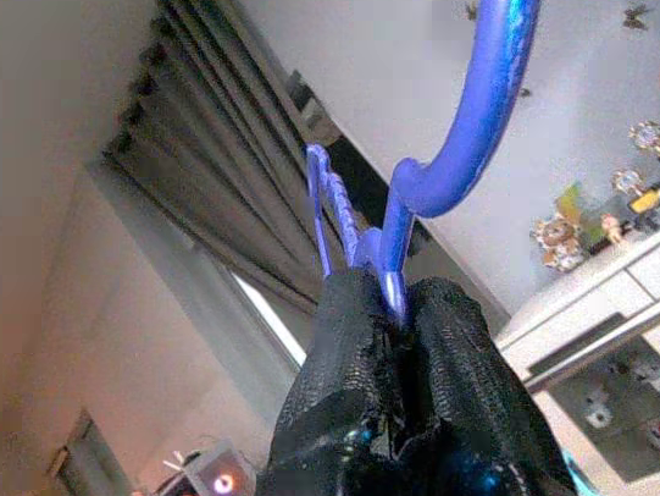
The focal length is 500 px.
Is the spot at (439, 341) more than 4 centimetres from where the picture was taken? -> Yes.
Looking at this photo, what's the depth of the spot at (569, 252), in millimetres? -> ~1141 millimetres.
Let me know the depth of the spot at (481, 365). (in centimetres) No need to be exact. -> ~7 centimetres.
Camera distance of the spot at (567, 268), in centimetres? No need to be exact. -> ~115 centimetres.
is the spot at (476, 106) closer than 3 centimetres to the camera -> No.
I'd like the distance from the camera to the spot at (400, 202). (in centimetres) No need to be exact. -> ~8 centimetres.
